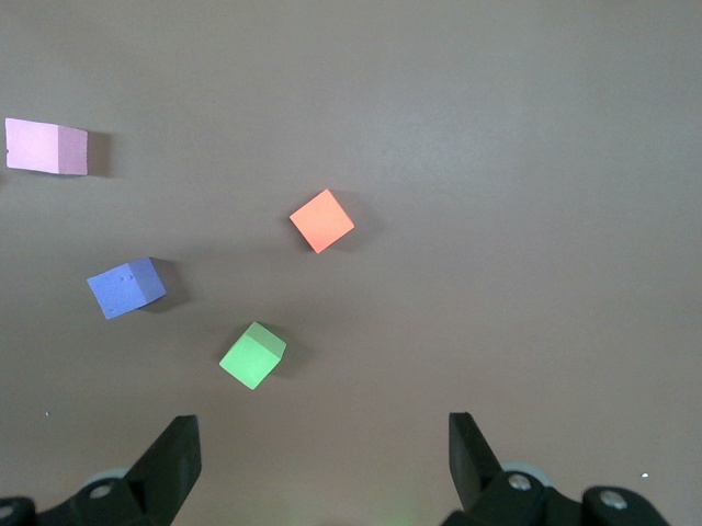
If the picture were mirrored top-to-bottom, would the orange block at <323, 221> then sit nearer the top edge than the green block at <255, 355>? Answer: no
Which of the green block at <255, 355> or the orange block at <323, 221> sits with a smaller gap to the image's upper border? Answer: the orange block
